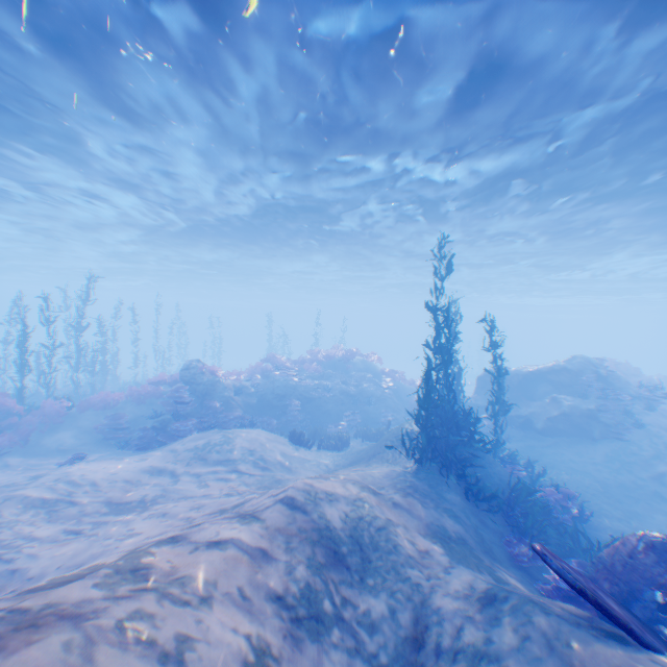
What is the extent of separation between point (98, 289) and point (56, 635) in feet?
248

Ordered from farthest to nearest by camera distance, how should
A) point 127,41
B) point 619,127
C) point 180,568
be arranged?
1. point 619,127
2. point 127,41
3. point 180,568

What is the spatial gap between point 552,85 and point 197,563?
13.8 metres

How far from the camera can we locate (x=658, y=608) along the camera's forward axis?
16.9ft

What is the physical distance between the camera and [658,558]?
555 centimetres

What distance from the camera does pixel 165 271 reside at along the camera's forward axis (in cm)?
4188

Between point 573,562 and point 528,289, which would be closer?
point 573,562

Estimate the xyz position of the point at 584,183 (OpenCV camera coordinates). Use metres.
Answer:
(11.48, -6.85, 15.28)

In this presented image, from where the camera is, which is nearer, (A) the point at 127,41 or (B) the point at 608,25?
(B) the point at 608,25

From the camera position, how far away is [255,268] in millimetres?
37594

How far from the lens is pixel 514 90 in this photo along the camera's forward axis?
984cm

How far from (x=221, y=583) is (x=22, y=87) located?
15.3 metres

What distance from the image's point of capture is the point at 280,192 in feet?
57.4

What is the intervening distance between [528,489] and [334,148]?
531 inches

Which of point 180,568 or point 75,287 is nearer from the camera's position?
point 180,568

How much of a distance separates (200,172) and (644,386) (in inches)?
964

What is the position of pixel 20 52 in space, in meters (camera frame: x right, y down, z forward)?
(-8.66, -7.77, 9.23)

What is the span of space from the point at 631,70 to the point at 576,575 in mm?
12239

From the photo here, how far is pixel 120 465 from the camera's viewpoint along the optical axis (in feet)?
33.9

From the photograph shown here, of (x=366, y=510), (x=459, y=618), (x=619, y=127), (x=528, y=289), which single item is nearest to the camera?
(x=459, y=618)

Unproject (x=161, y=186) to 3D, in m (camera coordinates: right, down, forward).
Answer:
(-8.95, -7.66, 17.31)

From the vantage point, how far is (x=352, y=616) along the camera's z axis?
4051 millimetres

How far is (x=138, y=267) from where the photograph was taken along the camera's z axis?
39.9m
